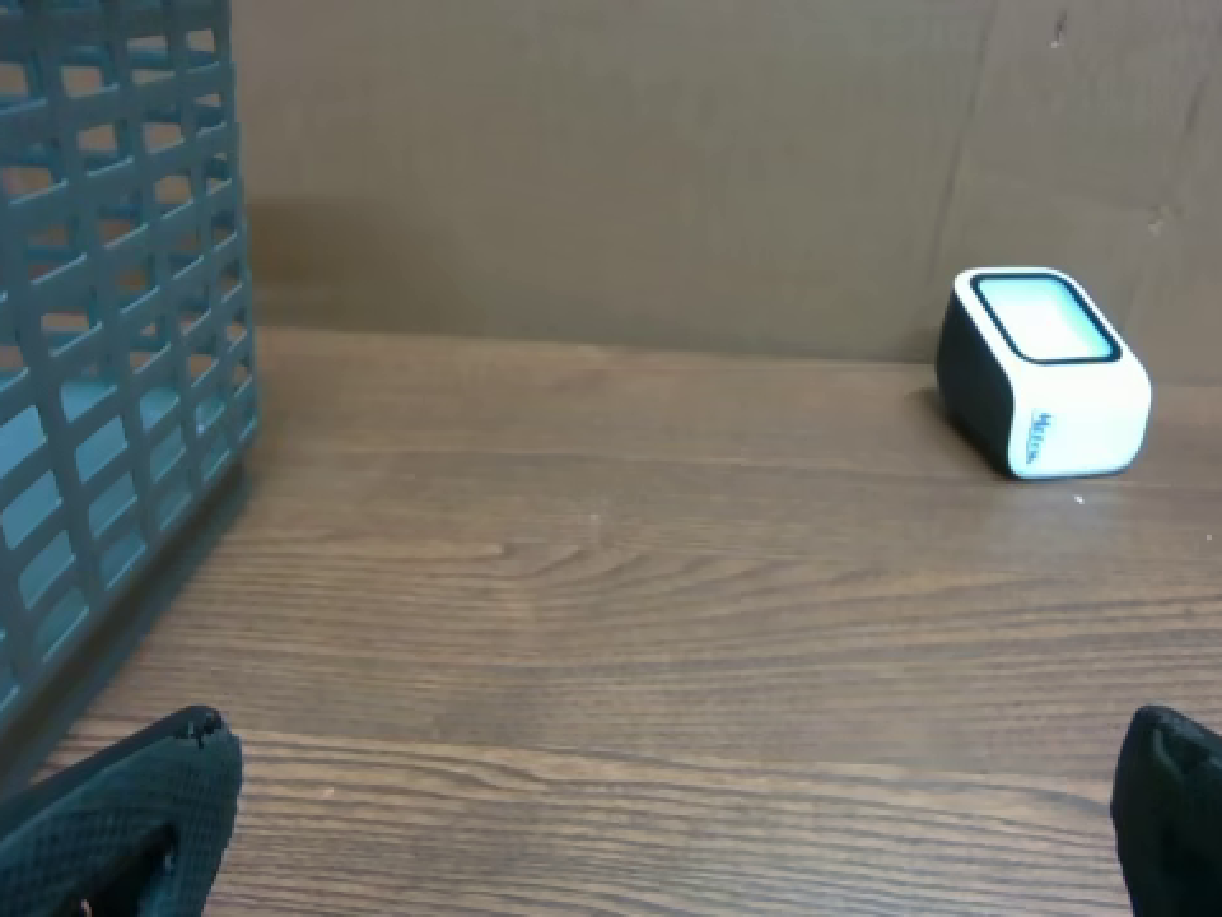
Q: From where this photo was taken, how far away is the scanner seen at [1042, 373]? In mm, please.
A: 461
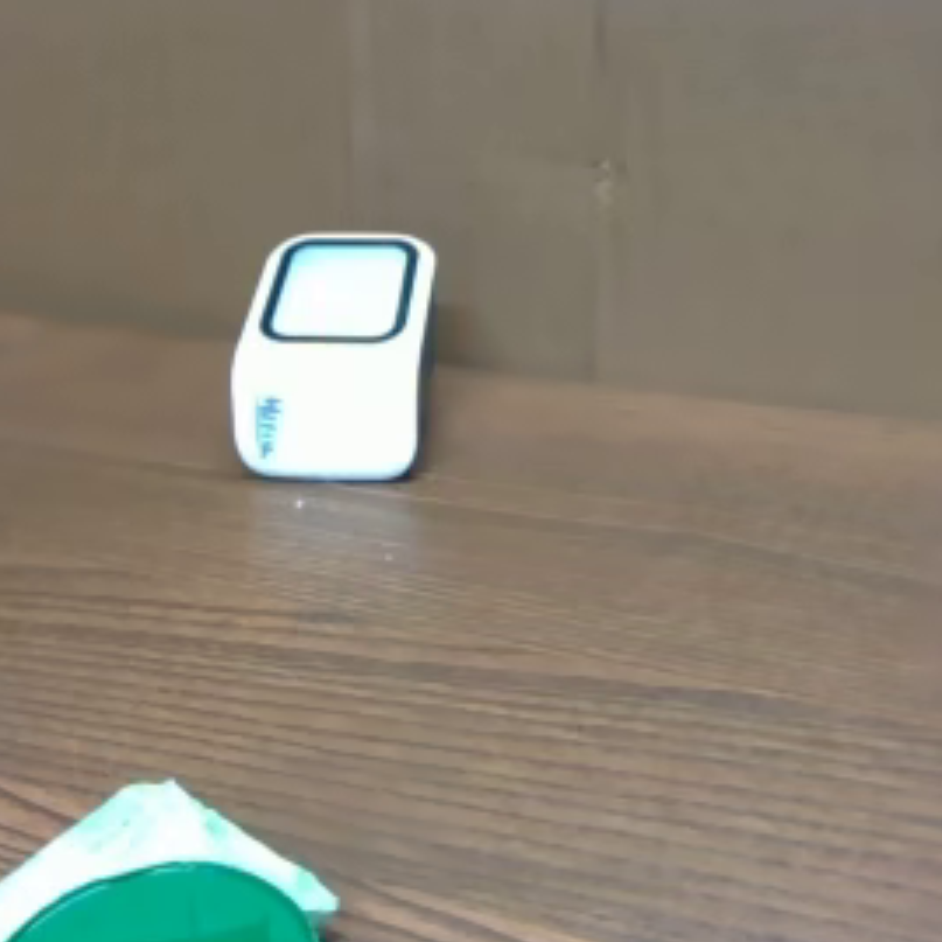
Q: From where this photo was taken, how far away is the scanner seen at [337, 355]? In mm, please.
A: 534
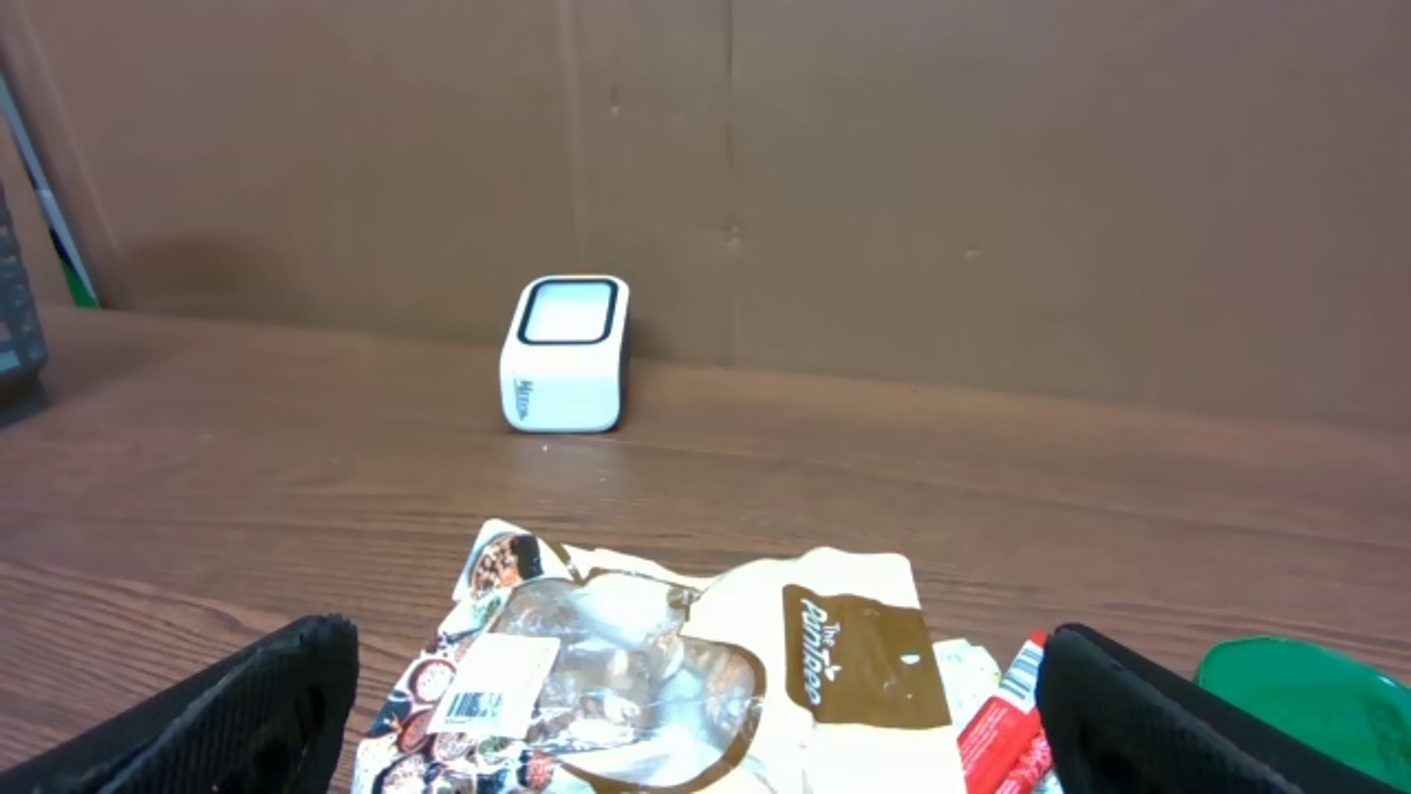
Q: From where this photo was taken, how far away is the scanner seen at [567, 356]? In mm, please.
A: 526
